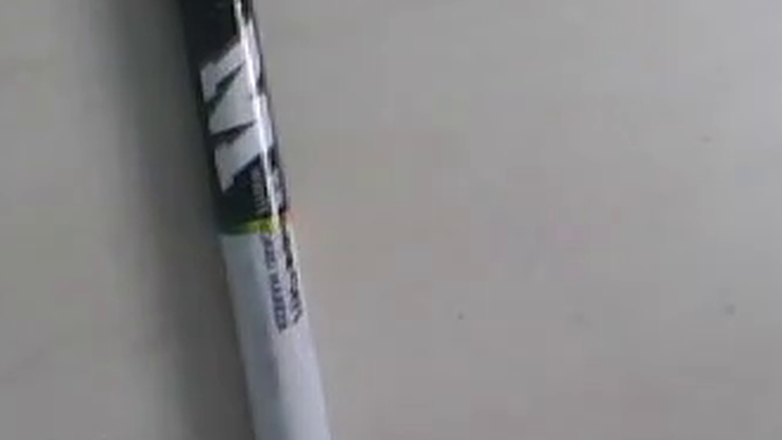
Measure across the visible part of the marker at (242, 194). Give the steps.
Physical span ≈ 1.4 cm
Edges: (216, 199), (286, 187)
Span in the image = √((286 - 216)² + (199 - 187)²) = 71 px
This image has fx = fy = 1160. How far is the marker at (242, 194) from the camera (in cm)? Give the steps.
Distance from the camera = focal length × physical span / span in the image = 1160 × 1.4 / 71 = 22.9 cm
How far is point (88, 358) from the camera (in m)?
0.231
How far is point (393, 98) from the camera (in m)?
0.246
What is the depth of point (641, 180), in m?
0.269
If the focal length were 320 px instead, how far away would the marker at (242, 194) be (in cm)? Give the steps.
Distance from the camera = focal length × physical span / span in the image = 320 × 1.4 / 71 = 6.3 cm
